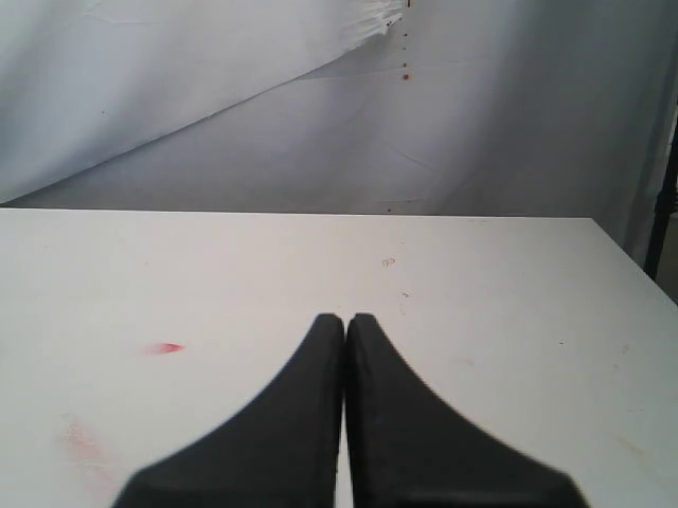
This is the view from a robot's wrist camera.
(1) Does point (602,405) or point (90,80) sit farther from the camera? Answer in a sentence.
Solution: Of point (602,405) and point (90,80), the one farther from the camera is point (90,80).
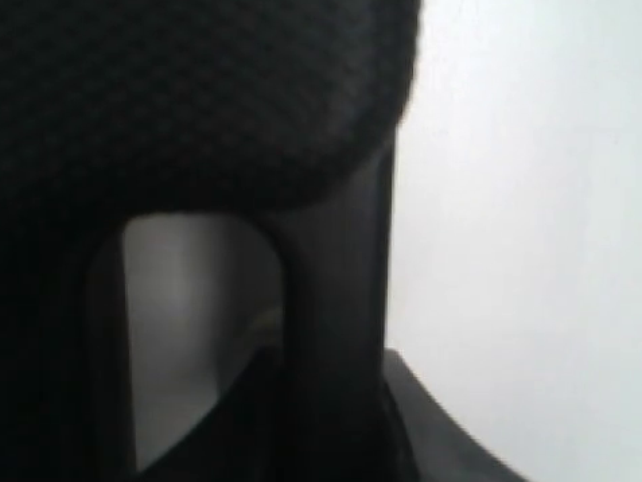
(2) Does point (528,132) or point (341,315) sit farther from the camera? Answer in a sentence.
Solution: Of point (528,132) and point (341,315), the one farther from the camera is point (528,132).
